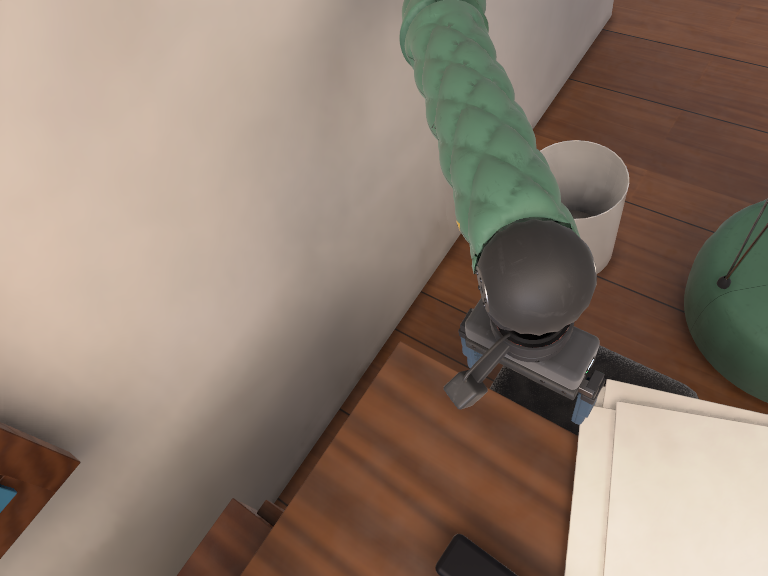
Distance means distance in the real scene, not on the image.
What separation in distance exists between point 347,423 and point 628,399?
359 mm

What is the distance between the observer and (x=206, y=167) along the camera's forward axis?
88.9cm

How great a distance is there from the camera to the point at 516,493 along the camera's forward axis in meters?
0.72

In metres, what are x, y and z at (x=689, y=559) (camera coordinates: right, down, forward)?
(0.326, 0.290, 0.642)

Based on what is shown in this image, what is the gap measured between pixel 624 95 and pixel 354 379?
132.5 cm

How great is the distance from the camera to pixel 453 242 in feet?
6.07

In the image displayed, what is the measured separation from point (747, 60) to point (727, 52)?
7.1 cm

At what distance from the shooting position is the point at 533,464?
0.73 m

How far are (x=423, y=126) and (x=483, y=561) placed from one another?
99.7 centimetres

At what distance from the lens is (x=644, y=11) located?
2.22 metres

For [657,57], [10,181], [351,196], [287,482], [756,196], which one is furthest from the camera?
[657,57]

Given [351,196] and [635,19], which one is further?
[635,19]

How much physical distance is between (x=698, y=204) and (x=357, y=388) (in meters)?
1.13

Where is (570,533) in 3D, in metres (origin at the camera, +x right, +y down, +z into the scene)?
(0.210, 0.277, 0.678)

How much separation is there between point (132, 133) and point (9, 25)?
7.30 inches

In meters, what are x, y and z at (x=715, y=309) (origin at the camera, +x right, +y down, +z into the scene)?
(0.776, 0.050, 1.407)

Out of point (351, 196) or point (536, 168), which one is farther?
point (351, 196)

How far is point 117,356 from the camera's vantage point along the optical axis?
2.943ft

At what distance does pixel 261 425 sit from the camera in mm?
1335

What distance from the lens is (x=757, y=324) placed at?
133.5cm

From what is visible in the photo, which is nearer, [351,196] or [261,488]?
[351,196]

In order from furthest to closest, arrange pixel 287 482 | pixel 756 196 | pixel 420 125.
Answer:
pixel 756 196
pixel 287 482
pixel 420 125

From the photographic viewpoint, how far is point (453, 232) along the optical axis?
1.82 metres
